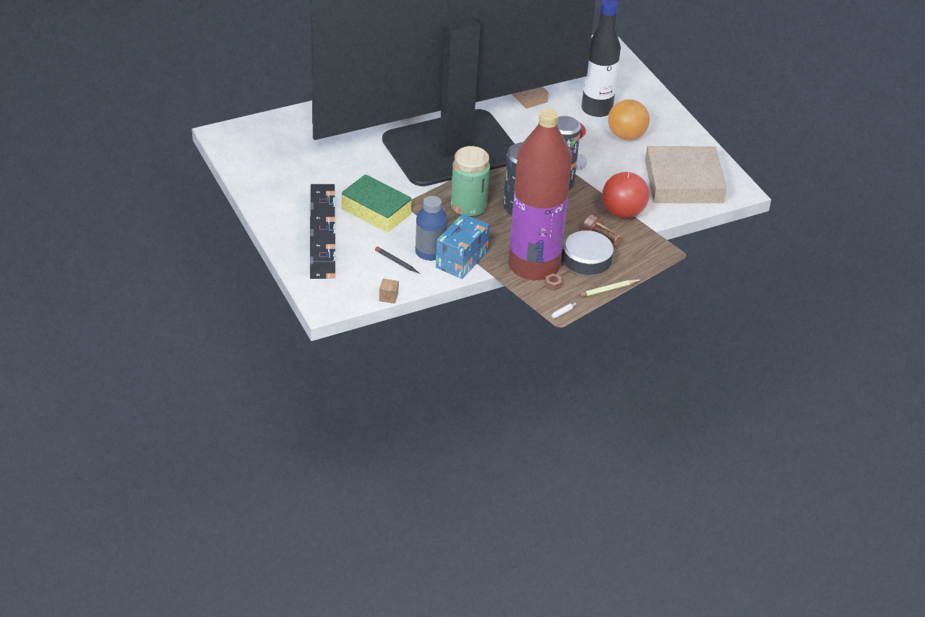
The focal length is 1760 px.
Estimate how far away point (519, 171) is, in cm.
282.0
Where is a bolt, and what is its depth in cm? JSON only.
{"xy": [601, 229], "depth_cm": 301.7}
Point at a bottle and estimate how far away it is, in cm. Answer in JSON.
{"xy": [429, 227], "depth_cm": 292.1}
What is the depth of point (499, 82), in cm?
314.3
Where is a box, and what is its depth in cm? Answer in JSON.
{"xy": [462, 246], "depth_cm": 290.3}
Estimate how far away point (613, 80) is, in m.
3.25
